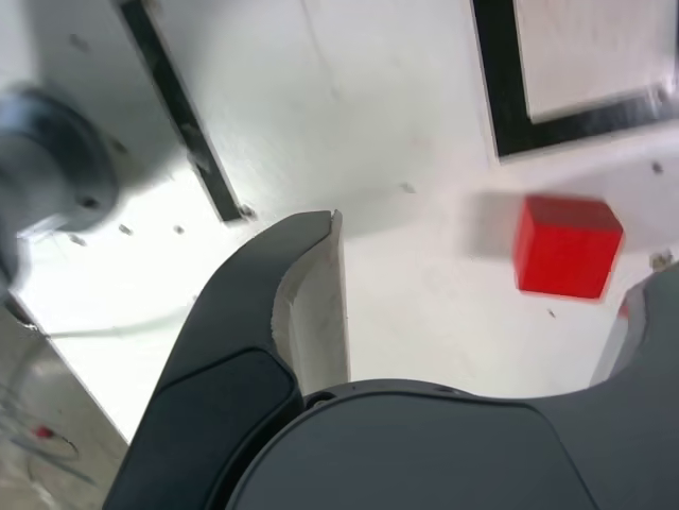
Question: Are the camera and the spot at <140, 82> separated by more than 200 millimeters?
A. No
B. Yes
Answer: B. Yes

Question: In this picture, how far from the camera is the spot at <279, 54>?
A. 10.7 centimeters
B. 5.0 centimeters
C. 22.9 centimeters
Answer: C. 22.9 centimeters

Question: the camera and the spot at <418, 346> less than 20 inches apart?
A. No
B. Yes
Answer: B. Yes

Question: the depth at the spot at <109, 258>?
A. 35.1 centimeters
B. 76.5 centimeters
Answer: A. 35.1 centimeters

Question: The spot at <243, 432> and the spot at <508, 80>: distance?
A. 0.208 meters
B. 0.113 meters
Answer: A. 0.208 meters

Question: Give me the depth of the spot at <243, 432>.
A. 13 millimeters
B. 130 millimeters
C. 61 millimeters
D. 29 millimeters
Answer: C. 61 millimeters

